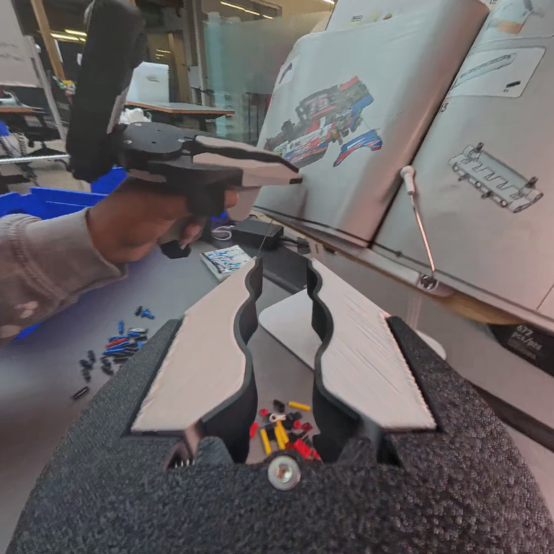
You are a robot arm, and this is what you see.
camera-to-blue bin at (38, 203) minus camera-to-pixel (142, 173)? ~13.3 inches
What's the range from the camera to pixel (277, 173)? ~10.6 inches
At what distance from the camera does pixel (97, 316) appear? ~16.4 inches
What's the depth to pixel (258, 62)? ~187.6 inches
